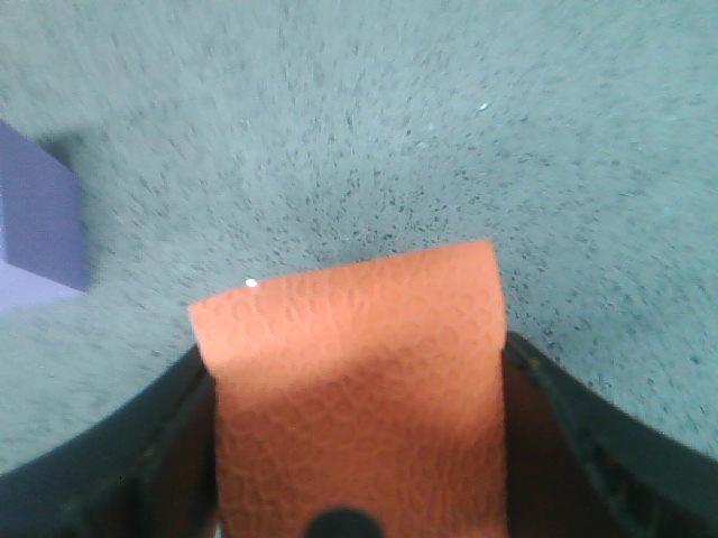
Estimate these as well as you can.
viewer distance to the point at (348, 39) = 280 mm
camera-to-point at (415, 263) distance = 106 mm
the point at (605, 286) z-depth = 241 mm
depth excess of the point at (95, 349) over the point at (228, 325) = 148 mm
